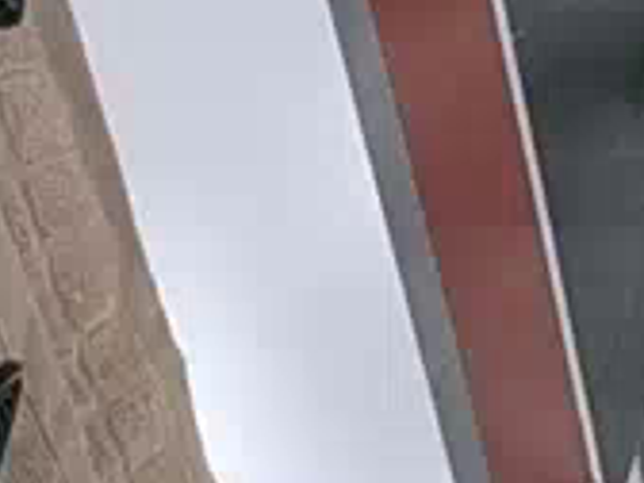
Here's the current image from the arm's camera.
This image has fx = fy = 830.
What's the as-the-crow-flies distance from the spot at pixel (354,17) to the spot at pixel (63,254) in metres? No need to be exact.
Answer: 1.8 m
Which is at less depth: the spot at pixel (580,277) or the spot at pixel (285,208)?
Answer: the spot at pixel (285,208)
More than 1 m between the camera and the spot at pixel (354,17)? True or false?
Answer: true
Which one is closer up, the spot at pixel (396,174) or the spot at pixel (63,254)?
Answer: the spot at pixel (63,254)
